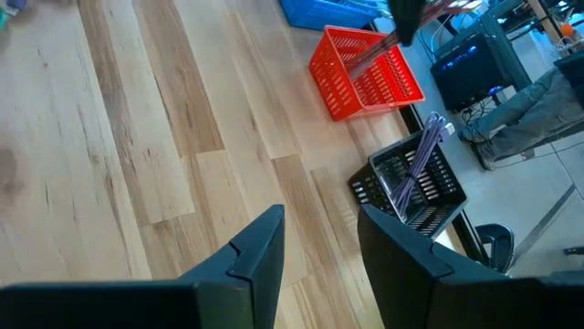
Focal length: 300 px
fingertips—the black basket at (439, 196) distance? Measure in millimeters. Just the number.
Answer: 362
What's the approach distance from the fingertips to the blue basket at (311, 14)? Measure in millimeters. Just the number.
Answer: 337
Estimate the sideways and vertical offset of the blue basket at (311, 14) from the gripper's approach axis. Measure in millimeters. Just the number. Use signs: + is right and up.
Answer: (7, 105)
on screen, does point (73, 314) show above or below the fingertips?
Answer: below
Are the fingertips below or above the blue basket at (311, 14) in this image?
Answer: below
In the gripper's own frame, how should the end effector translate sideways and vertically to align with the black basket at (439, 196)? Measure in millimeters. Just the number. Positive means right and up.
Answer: (189, -133)
